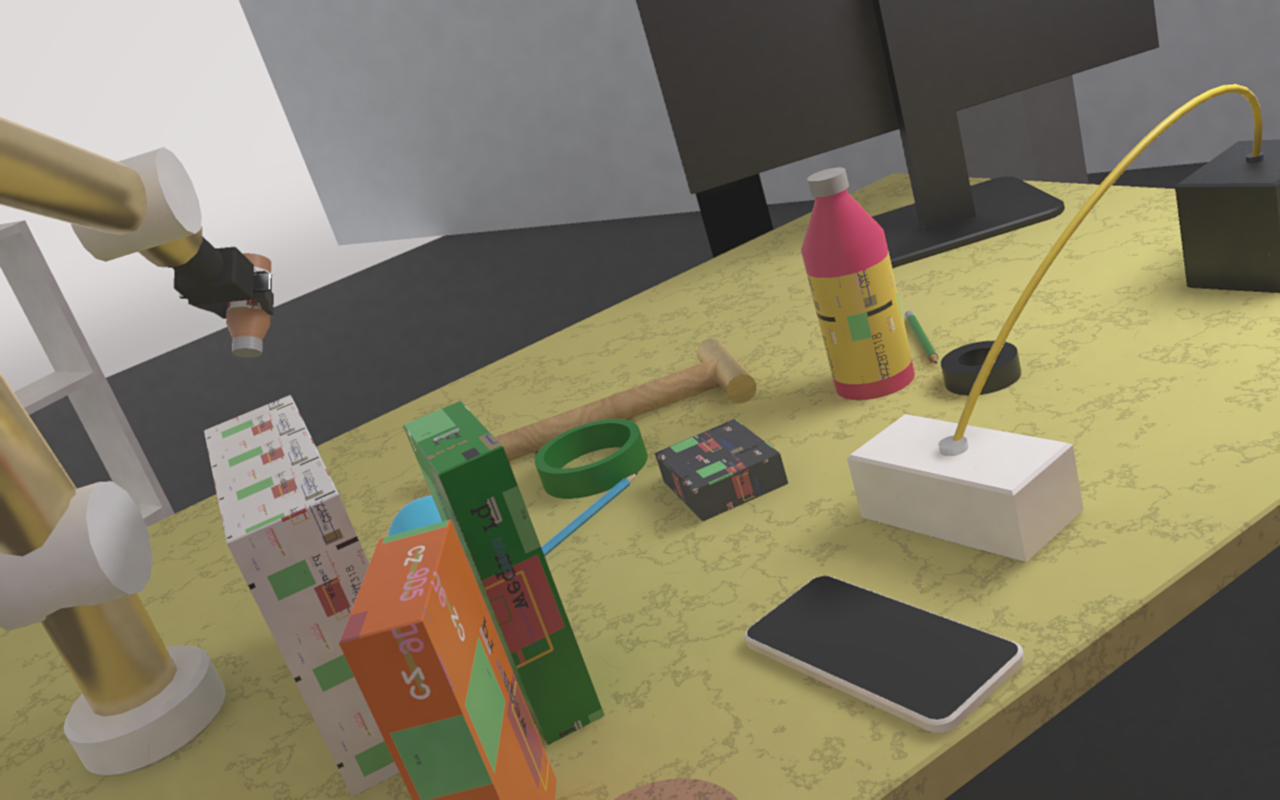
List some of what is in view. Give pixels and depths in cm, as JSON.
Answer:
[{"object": "hammer", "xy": [641, 398], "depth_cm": 105.4}]

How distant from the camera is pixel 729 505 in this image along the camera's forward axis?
860 mm

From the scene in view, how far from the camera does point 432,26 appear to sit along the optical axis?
4788mm

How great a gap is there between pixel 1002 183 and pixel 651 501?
0.673m

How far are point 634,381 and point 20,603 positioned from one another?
0.579 m

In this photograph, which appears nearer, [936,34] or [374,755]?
[374,755]

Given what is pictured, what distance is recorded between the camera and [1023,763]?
1.485 meters

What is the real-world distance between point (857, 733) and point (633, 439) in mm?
399

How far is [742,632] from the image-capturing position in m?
0.720

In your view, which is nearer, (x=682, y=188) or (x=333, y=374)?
(x=333, y=374)

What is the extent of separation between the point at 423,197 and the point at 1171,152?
3.181 metres

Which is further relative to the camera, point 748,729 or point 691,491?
point 691,491

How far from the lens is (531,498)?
97.7 centimetres

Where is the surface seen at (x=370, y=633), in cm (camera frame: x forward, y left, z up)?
(50.3, 11.4, -9.9)

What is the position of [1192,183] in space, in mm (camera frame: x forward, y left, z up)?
(932, -435, 170)

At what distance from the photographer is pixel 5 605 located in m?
0.736

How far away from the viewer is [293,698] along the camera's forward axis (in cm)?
80.2

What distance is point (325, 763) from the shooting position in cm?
72.3
